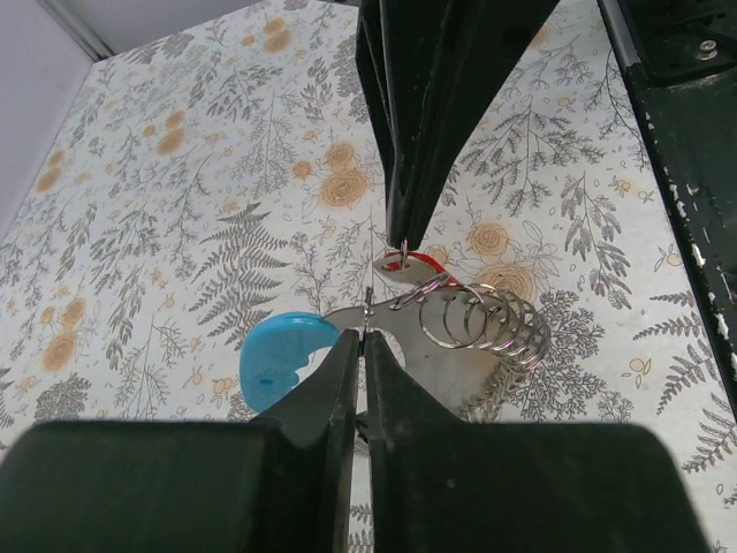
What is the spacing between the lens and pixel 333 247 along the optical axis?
0.37 meters

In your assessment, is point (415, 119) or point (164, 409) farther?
point (164, 409)

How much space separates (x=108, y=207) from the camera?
0.51m

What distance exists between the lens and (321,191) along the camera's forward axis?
1.323 feet

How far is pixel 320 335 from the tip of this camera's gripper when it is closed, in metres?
0.02

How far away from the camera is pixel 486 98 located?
0.13 meters

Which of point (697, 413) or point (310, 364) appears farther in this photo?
point (697, 413)

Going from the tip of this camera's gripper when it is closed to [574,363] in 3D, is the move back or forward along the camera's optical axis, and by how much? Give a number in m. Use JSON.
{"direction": "forward", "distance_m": 0.115}

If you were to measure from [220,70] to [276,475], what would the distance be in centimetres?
62.9

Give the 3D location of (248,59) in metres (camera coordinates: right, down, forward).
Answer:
(-0.154, -0.279, 0.557)

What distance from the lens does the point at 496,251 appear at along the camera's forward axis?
31.6 centimetres

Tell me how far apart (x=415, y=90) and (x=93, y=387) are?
0.39 m

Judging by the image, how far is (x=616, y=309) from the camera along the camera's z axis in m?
0.27

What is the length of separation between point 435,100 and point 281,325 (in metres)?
0.09

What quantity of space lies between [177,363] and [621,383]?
32.3 cm

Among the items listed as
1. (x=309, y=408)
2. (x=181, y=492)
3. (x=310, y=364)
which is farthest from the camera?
(x=310, y=364)

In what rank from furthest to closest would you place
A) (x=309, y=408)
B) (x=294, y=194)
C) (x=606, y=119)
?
(x=294, y=194)
(x=606, y=119)
(x=309, y=408)

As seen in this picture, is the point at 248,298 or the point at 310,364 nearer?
the point at 310,364

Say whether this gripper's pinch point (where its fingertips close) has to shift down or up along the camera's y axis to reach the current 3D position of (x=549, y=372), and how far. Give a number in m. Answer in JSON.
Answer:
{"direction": "down", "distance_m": 0.035}

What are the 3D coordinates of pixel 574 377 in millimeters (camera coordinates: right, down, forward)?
(119, 56, 261)

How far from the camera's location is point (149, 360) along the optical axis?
1.247 feet

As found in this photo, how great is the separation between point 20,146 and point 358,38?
0.67 meters

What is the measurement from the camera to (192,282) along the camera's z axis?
1.329 ft

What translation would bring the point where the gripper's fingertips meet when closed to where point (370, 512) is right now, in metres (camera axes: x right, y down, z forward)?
(0.003, 0.117, 0.114)

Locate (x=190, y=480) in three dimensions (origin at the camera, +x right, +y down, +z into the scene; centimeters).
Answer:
(-1.3, 1.4, 3.1)

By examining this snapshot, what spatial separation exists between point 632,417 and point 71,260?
1.768ft

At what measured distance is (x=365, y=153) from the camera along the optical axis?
1.335 ft
